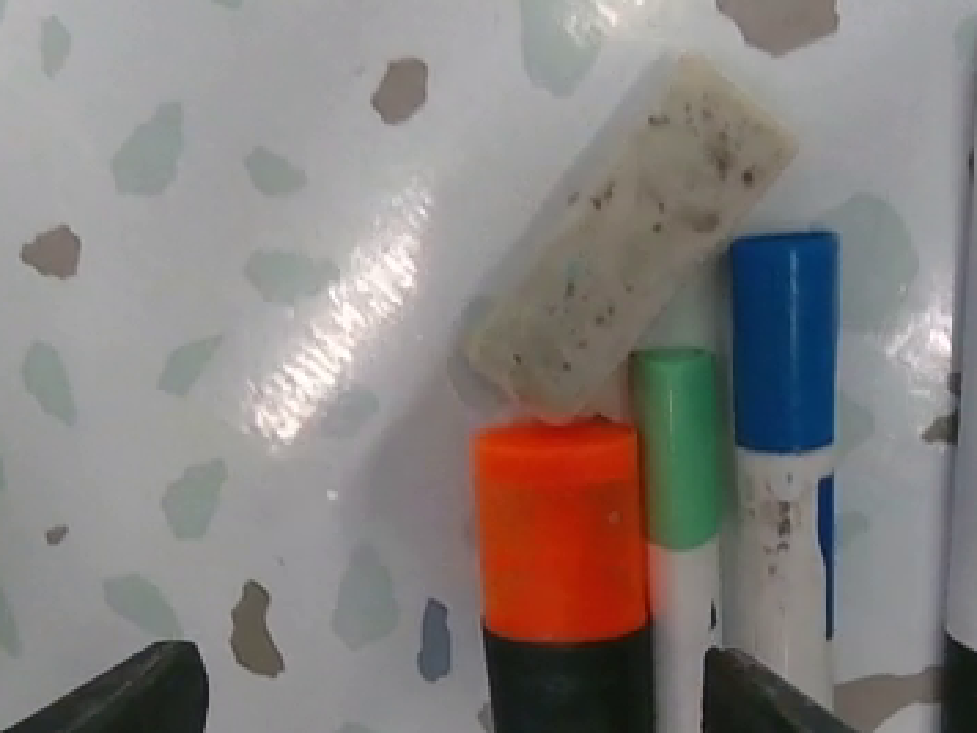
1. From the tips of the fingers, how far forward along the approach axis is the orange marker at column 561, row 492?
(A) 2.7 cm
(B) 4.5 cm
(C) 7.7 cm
(A) 2.7 cm
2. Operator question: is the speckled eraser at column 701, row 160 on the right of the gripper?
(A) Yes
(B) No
(A) Yes
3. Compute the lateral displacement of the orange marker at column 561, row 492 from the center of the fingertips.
Right 1.6 cm.
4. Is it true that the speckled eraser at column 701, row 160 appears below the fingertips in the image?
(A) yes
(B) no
(B) no
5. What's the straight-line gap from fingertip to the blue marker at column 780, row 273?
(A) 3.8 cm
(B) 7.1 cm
(B) 7.1 cm
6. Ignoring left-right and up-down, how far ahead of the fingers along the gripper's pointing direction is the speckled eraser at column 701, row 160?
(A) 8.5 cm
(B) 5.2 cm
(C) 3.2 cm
(B) 5.2 cm
